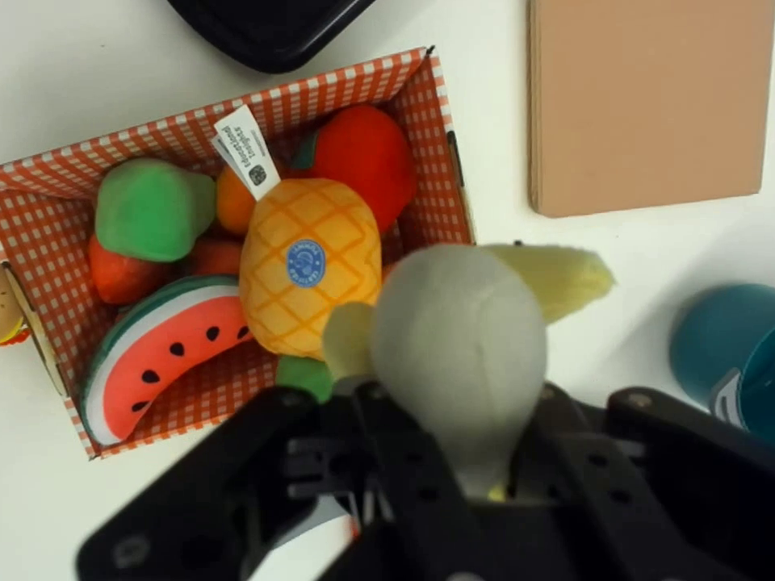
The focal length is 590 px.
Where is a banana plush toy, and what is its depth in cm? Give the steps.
Pixel: (450, 336)
Edges: (381, 292), (543, 382)
Apparent size = √((543 - 381)² + (382 - 292)²) = 185 px
True size ≈ 4.1 cm
Depth = focal length · true size / apparent size = 590 · 4.1 / 185 = 13.1 cm
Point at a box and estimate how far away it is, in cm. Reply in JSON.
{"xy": [31, 194], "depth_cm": 36.0}
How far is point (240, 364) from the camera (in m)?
0.41
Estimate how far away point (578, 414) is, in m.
0.12
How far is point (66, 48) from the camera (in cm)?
39.6
